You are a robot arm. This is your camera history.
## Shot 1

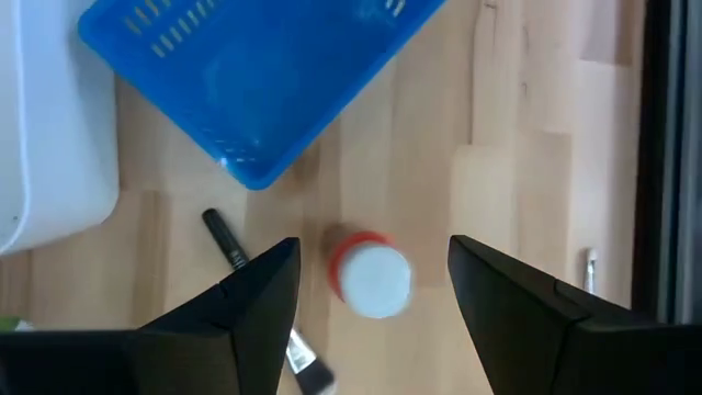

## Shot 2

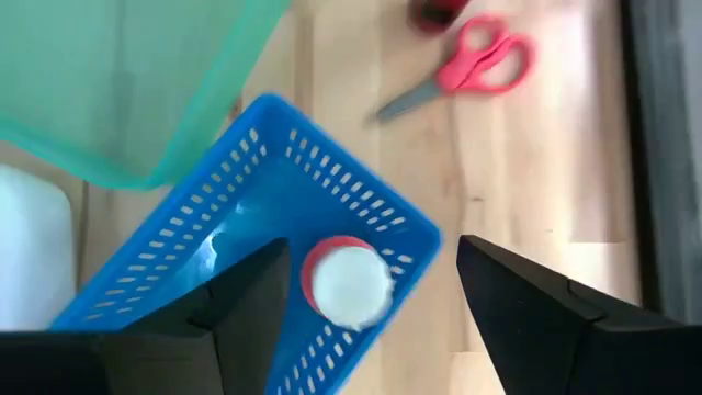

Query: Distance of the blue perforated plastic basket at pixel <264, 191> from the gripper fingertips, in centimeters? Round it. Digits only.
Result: 13
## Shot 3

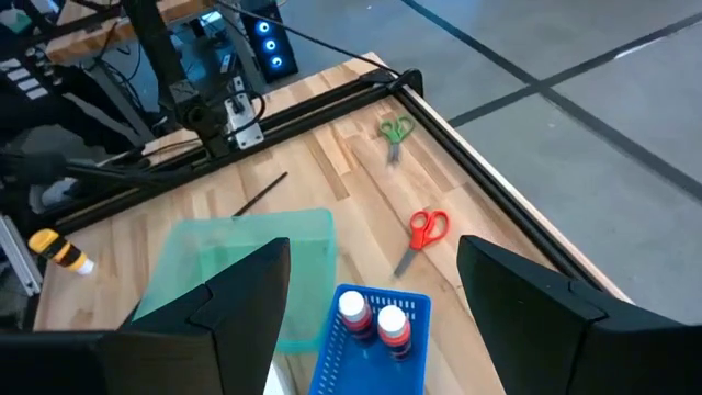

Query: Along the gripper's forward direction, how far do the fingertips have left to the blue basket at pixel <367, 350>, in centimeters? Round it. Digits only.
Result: 25
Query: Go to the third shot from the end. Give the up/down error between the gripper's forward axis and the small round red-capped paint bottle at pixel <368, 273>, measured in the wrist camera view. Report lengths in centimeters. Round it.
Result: down by 2
